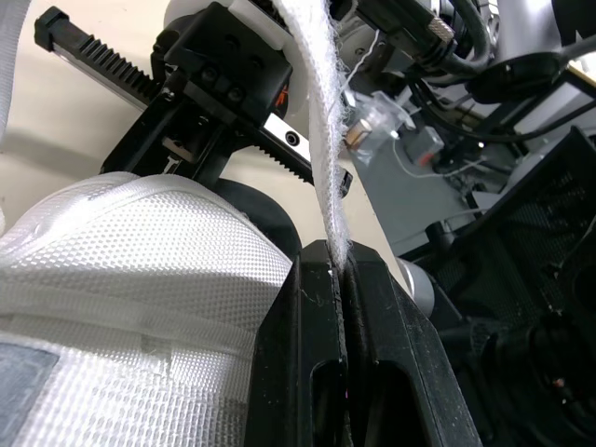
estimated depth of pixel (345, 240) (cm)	8.6
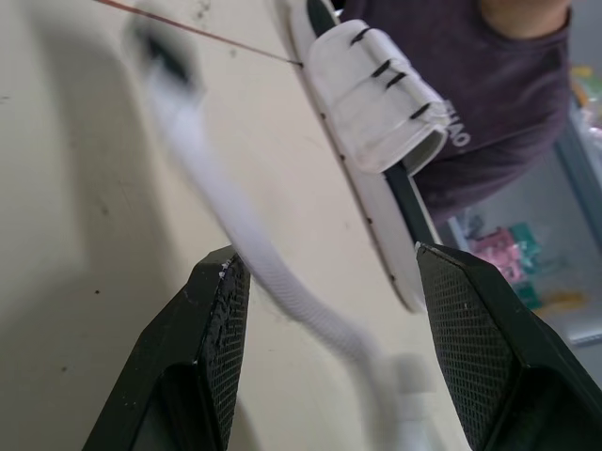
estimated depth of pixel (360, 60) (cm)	25.8
